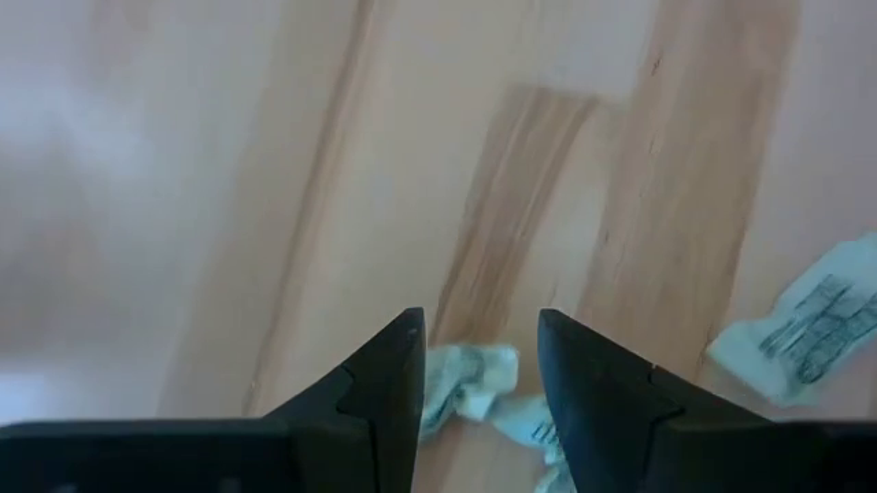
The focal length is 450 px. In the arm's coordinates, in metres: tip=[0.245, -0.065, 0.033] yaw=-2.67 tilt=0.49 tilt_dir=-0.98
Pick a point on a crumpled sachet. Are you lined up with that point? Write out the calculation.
Crumpled sachet: pixel (466, 388)
Where the gripper would land: (481, 324)
Gap right in the picture ≈ -0.005 m
Gap up in the picture ≈ -0.019 m
Picture right, in the arm's axes = (cos(yaw), sin(yaw)) = (cos(-2.67), sin(-2.67)) = (-0.891, -0.454)
Picture up, in the arm's axes = (-sin(yaw), cos(yaw)) = (0.454, -0.891)
Move = gap right × picture right + gap up × picture up = -0.005 × (-0.891, -0.454) + (-0.019) × (0.454, -0.891) = (-0.004, 0.019) m
Target = tip + move = (0.245, -0.065) + (-0.004, 0.019) = (0.241, -0.046) m
Length of the move = √((-0.004)² + 0.019²) = 0.019 m
Lined up (within 0.02 m)? 0.019 < 0.02, so yes
